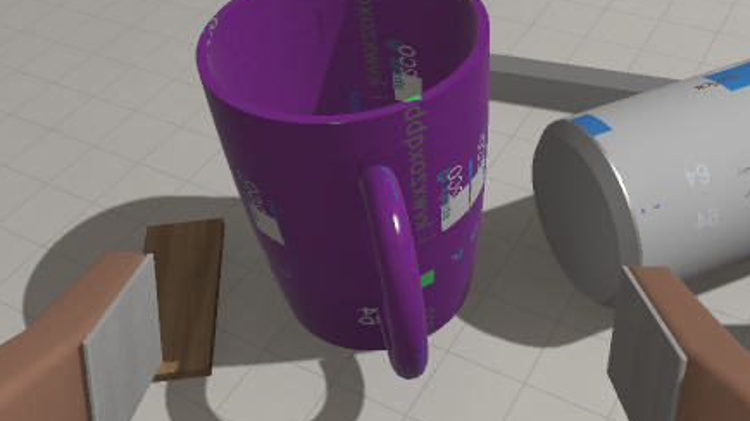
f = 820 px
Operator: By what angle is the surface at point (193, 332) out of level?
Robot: 0 degrees.
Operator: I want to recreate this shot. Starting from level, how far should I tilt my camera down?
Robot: 44 degrees.
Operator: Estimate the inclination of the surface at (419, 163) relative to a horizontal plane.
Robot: 89 degrees.
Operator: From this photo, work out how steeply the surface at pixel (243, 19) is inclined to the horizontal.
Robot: 90 degrees.
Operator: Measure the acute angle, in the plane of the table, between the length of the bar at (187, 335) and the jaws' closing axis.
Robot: 84 degrees.
